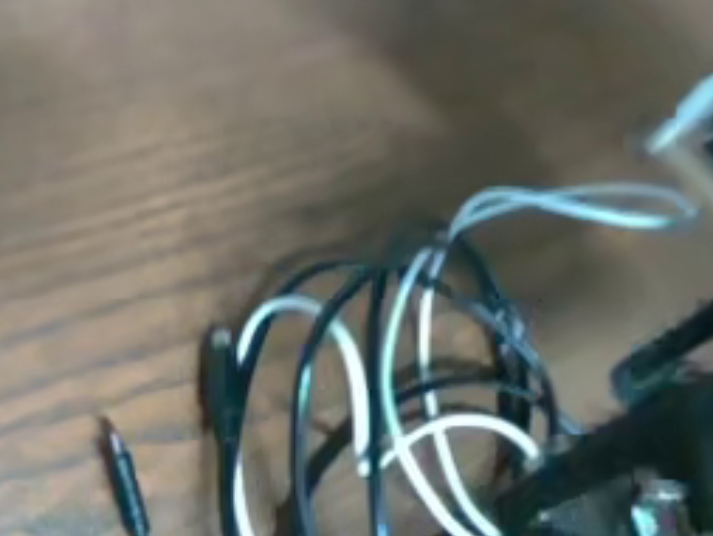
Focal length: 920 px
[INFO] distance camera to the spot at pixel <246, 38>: 337 millimetres
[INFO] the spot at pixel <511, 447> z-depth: 355 millimetres
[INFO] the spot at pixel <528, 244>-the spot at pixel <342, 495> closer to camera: the spot at pixel <342, 495>
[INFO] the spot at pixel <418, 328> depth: 345 millimetres
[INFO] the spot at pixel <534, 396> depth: 359 millimetres
